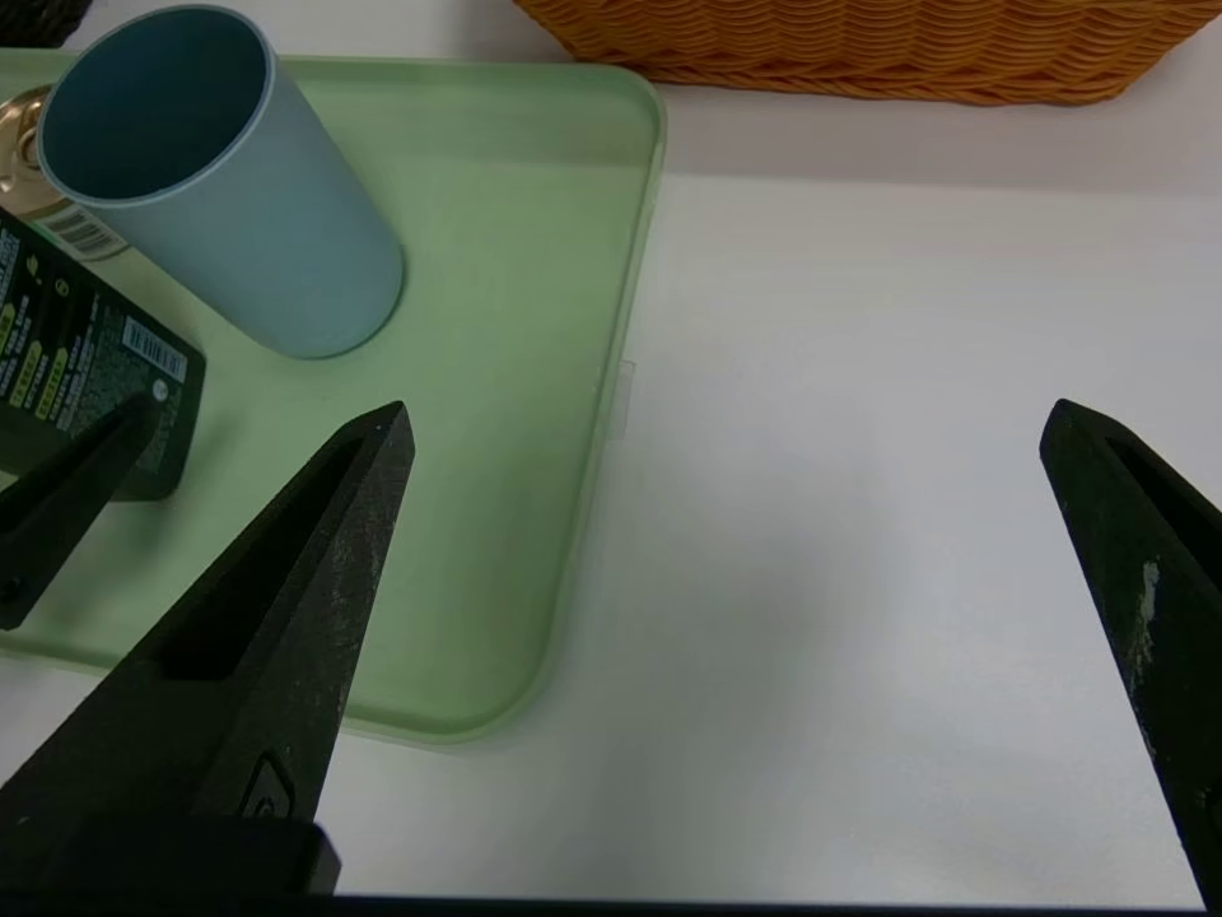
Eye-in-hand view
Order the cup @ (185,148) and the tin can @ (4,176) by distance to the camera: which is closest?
cup
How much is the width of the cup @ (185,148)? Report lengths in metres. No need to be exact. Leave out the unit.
0.07
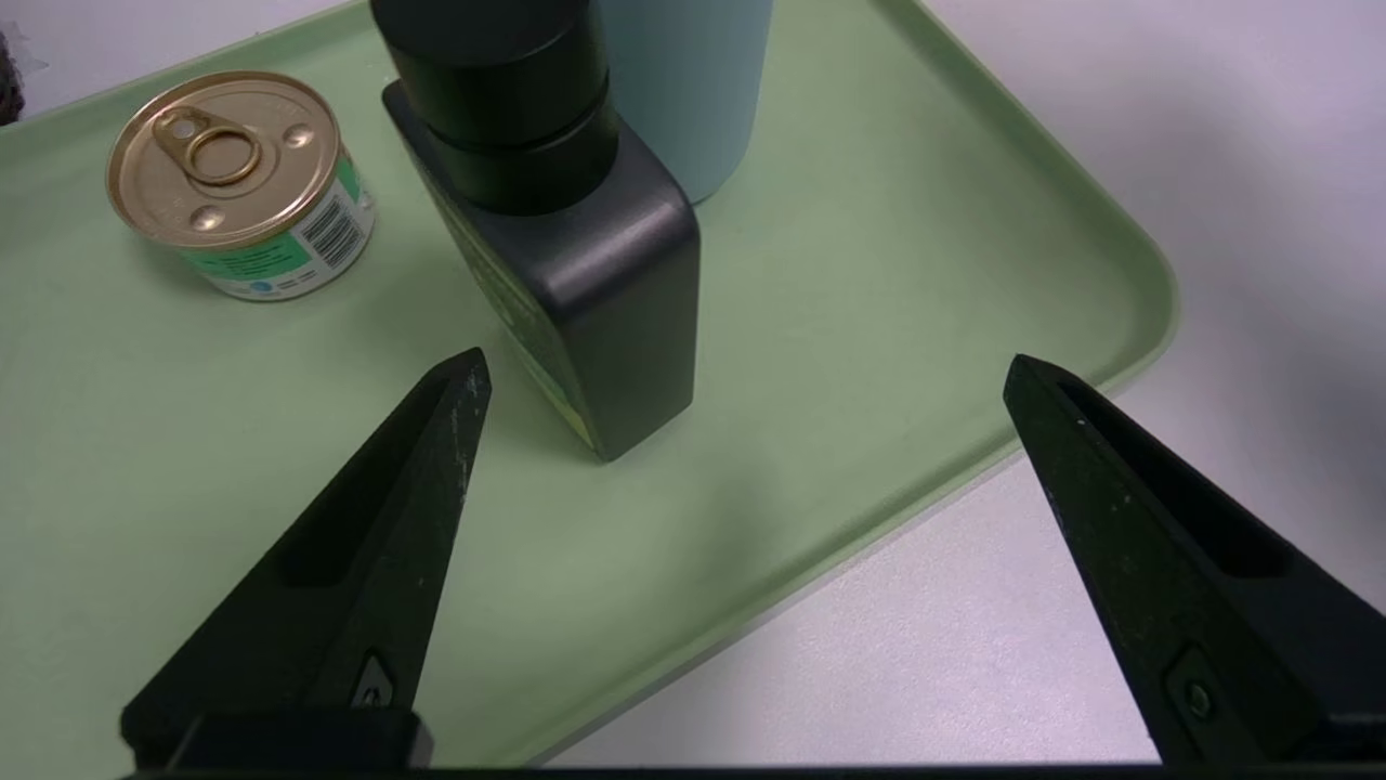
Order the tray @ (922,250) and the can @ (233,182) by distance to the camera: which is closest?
can
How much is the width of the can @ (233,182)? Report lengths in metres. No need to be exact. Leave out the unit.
0.06
